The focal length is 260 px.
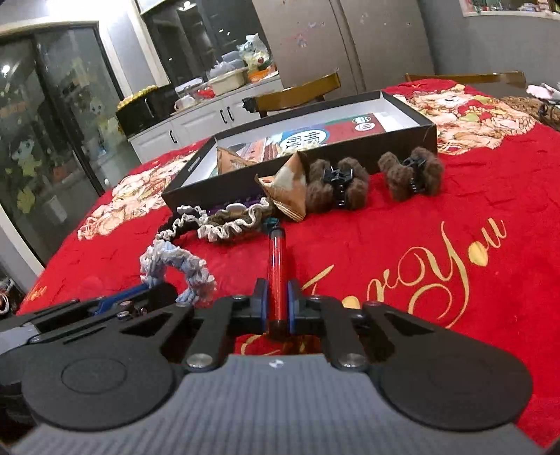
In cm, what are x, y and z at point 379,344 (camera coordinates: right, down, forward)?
(3.0, 3.6, 6.8)

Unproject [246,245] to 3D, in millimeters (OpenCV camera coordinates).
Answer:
(-27, 20, 224)

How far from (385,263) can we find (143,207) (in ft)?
1.262

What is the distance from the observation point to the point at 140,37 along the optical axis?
1.674 m

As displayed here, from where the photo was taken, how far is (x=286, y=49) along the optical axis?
117.7 centimetres

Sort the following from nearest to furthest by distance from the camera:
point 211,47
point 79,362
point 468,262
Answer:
point 79,362
point 468,262
point 211,47

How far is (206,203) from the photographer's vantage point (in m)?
0.293

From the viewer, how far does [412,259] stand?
0.152 meters

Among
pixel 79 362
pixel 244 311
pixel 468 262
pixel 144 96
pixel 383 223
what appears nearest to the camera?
pixel 79 362

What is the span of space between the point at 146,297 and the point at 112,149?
2.324 metres

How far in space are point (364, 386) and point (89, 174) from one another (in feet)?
6.967

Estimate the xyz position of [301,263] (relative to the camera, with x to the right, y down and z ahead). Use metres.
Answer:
(0.017, 0.029, 0.185)

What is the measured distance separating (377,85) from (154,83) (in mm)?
1897

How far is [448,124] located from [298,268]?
30.8cm

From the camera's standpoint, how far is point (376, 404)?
0.132 ft

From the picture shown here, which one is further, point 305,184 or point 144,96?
point 144,96

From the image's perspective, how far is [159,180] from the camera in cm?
50.1

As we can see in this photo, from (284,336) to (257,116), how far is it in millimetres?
1833

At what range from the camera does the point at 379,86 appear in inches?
48.93

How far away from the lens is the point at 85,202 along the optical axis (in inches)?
60.67

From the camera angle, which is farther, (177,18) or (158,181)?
(177,18)

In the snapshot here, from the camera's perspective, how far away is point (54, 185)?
49.41 inches

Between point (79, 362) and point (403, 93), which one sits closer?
point (79, 362)
